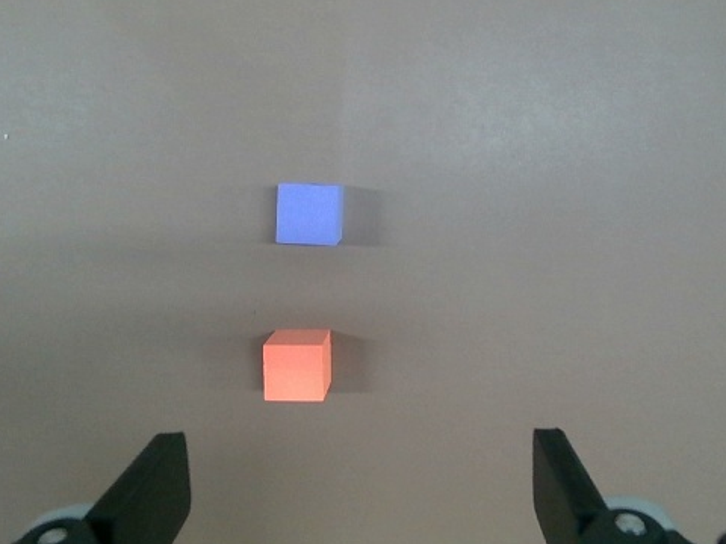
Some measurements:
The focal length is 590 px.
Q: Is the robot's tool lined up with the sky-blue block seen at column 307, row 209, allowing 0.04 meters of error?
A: no
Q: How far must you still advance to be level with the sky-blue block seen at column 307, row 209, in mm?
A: 426
